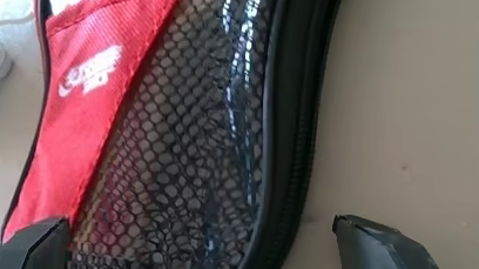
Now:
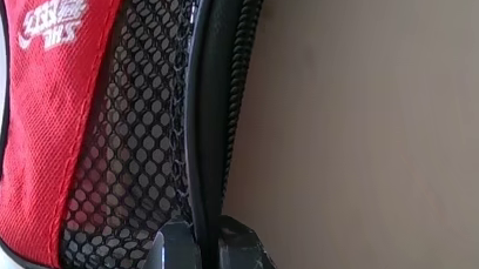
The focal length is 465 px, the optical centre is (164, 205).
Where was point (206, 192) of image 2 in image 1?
moved
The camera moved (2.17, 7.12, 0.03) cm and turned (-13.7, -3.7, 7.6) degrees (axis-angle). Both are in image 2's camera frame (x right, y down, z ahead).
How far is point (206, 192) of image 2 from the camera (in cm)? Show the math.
Same point in image 1: it moved, so can't triangulate
Depth by eye ≈ 11.8 cm
